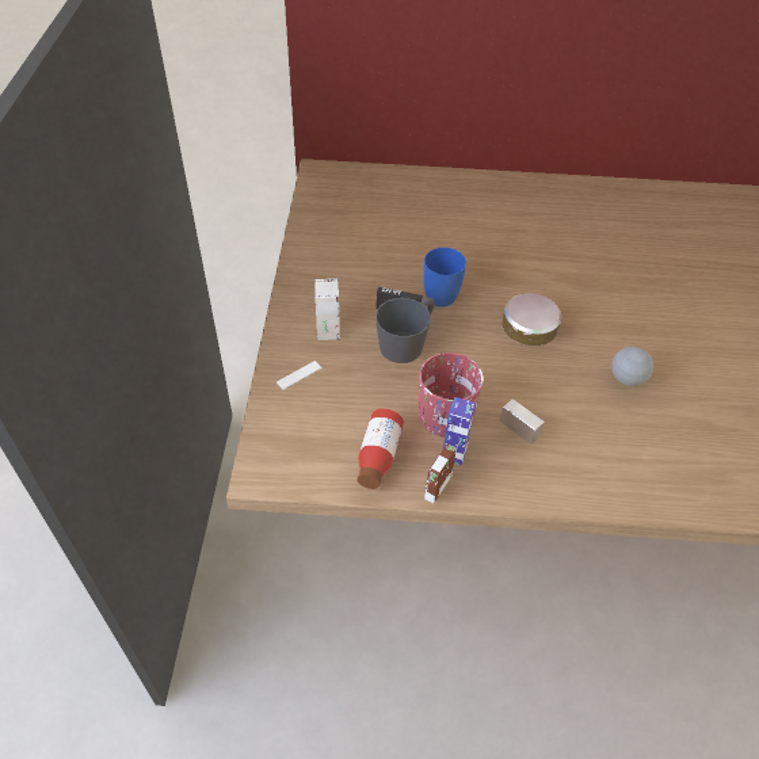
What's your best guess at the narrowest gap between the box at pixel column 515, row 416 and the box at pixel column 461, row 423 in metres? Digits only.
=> 0.067
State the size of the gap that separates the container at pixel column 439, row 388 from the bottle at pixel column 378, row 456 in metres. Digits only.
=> 0.028
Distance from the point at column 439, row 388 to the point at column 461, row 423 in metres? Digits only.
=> 0.139
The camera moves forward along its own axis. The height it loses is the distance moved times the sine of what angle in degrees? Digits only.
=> 50
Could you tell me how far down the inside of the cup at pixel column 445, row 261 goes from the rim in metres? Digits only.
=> 0.070
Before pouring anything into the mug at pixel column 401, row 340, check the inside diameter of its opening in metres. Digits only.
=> 0.075
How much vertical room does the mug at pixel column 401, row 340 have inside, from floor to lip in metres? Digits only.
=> 0.062
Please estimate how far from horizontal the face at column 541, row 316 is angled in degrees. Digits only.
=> 0
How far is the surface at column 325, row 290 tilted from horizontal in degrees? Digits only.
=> 2
